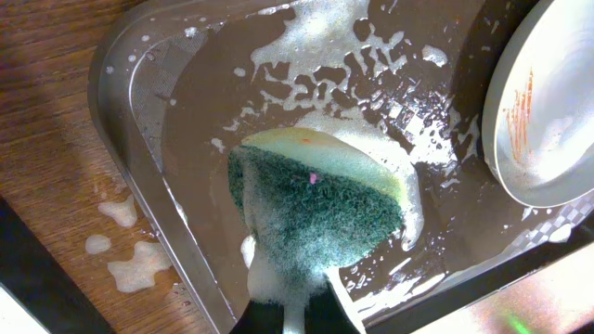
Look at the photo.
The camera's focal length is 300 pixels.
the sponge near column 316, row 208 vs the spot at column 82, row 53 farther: The spot at column 82, row 53.
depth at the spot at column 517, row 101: 9 in.
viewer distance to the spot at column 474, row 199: 10 in.
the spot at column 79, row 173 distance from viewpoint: 6 in.
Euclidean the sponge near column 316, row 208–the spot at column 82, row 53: 5 in.
